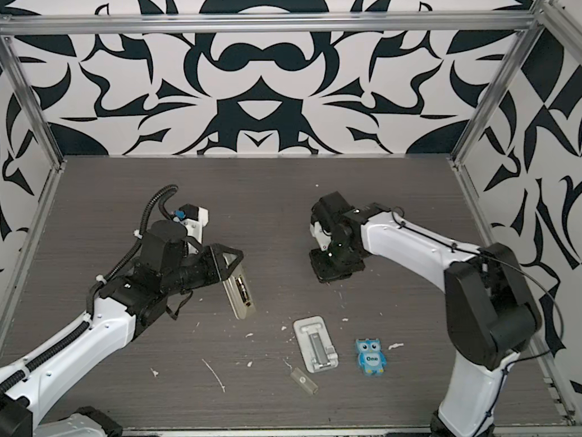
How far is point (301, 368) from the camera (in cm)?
85.3
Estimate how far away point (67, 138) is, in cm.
121.7
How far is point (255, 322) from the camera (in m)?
0.916
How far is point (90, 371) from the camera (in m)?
0.530
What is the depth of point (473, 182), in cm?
121.5
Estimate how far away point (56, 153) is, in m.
1.239
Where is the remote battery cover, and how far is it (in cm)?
(298, 375), 84.4 cm
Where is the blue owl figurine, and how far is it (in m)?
(371, 358), 0.853 m
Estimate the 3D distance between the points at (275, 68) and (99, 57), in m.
0.430
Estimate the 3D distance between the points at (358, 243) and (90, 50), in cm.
76.8
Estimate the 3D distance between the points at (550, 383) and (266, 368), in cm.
57.4
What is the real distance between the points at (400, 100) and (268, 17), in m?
0.442
